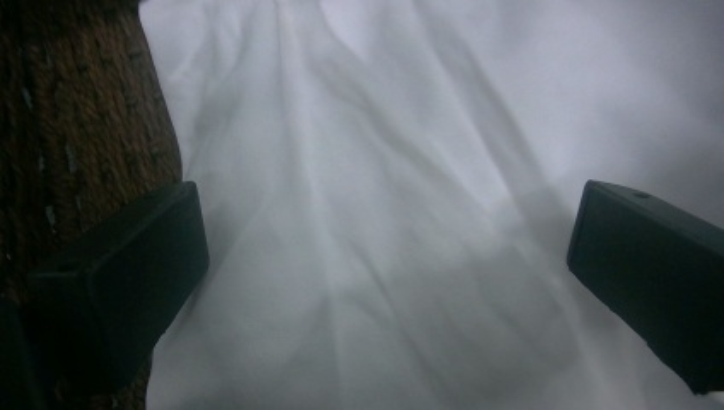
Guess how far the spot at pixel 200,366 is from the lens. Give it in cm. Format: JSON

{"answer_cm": 14.7}

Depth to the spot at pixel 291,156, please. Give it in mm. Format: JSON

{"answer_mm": 165}

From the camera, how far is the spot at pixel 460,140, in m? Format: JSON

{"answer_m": 0.171}

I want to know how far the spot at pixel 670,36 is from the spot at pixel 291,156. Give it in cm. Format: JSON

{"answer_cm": 20.1}

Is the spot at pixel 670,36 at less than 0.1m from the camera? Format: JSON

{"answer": false}

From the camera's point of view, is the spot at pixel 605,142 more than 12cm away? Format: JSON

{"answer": true}

